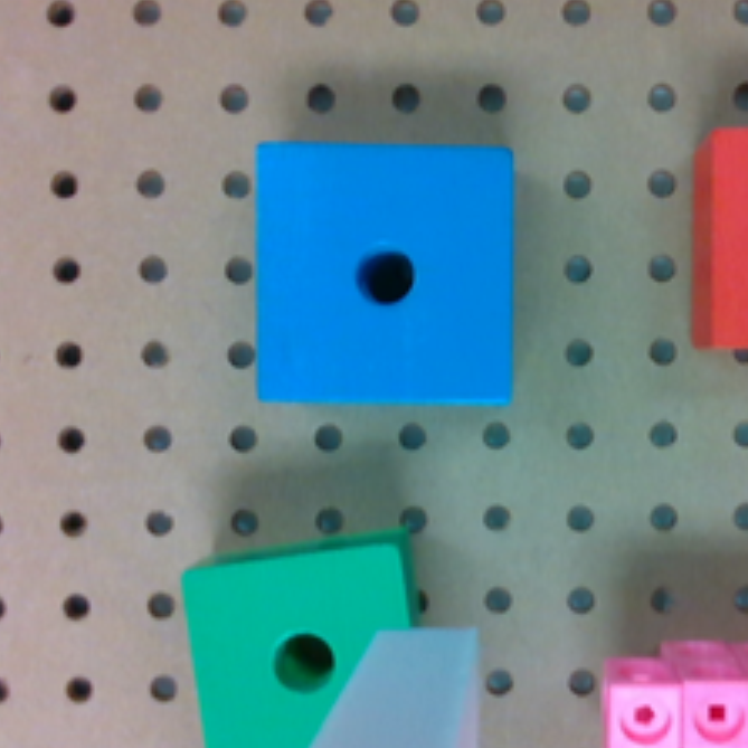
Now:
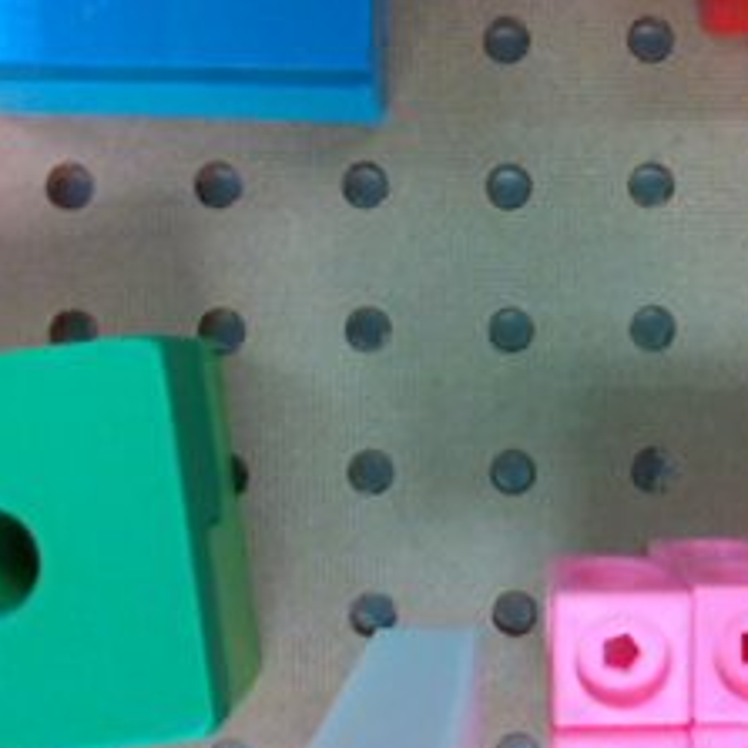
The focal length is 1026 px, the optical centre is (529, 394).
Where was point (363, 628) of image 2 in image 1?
[493, 690]
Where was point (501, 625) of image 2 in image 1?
[573, 689]
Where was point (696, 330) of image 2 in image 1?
[689, 518]
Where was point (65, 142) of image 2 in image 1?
[326, 413]
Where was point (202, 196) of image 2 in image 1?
[403, 443]
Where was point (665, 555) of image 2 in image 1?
[670, 653]
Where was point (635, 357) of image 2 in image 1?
[653, 534]
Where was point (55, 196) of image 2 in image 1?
[319, 442]
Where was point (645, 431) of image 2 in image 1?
[658, 577]
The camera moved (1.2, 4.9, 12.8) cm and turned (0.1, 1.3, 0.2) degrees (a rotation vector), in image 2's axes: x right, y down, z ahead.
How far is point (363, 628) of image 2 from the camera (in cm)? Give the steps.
Match in image 1: (493, 690)
Lens distortion: small
Corrected for the turn = (493, 690) rotated by (-0.1, -1.3, -0.2) degrees = (471, 692)
Parallax in x = 471 - 363 = 108 px
Pixels from centre = 471 - 529 = -58 px
Depth = (focal length × move right - pixels from centre × move ahead) / parallax = (1026 × 1.2 - (-58) × 12.8) / 108 = (1231.2 - (-742.4)) / 108 = 1973.6 / 108 = 18.3 cm
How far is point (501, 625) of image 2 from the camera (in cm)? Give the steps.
Match in image 1: (573, 689)
Lens distortion: small
Corrected for the turn = (573, 689) rotated by (-0.1, -1.3, -0.2) degrees = (551, 691)
Parallax in y = 691 - 625 = 66 px
Pixels from centre = 691 - 394 = 297 px
Depth = (focal length × move down - pixels from centre × move ahead) / parallax = (1026 × 4.9 - 297 × 12.8) / 66 = (5027.4 - 3801.6) / 66 = 1225.8 / 66 = 18.6 cm
